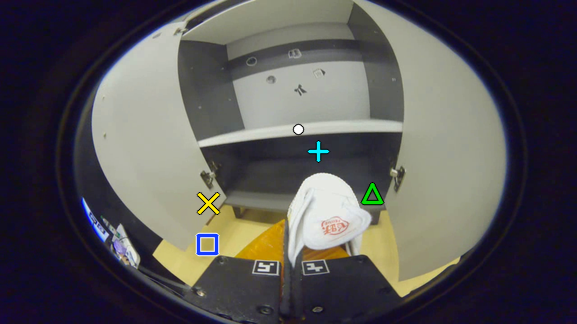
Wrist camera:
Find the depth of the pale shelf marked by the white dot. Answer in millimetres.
That's 219 millimetres.
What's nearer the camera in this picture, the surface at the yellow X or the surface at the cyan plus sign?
It looks like the surface at the yellow X is nearer.
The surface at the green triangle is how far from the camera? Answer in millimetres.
319 millimetres.
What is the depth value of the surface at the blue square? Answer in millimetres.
Somewhere near 360 millimetres.
